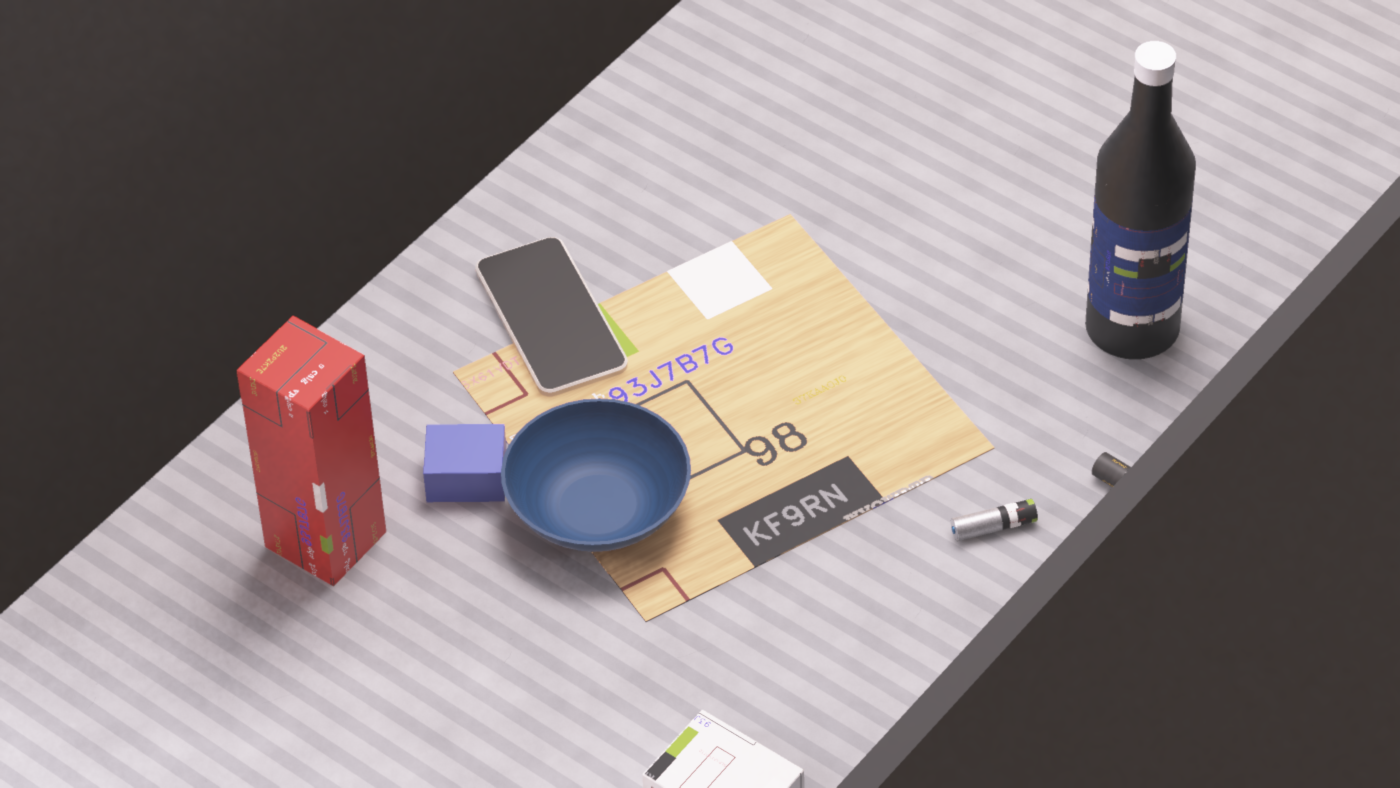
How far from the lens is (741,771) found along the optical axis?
3054 millimetres

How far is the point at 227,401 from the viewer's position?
148.16 inches

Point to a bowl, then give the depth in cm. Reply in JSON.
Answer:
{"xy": [596, 474], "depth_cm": 326.6}

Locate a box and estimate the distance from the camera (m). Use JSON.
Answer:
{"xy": [313, 450], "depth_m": 3.084}

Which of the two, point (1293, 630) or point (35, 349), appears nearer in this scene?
point (1293, 630)

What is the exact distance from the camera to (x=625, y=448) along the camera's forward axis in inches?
128.70

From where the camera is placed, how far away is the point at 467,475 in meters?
3.234

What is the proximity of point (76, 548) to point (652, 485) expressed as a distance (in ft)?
1.463

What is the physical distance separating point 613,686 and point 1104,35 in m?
0.796

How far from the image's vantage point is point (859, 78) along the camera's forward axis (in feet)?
11.652

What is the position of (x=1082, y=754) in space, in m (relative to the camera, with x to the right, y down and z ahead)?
(0.255, 0.240, 2.799)

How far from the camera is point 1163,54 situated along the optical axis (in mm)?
3137

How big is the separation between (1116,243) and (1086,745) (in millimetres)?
573

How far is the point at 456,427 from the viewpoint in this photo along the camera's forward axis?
3262 mm

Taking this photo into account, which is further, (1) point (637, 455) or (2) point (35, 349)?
(2) point (35, 349)

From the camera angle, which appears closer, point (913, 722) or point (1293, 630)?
point (913, 722)

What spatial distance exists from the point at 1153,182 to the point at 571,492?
50.7 centimetres

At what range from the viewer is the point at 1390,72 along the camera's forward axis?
354.3 cm

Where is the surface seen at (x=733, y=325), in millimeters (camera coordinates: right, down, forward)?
(27, -55, 3370)
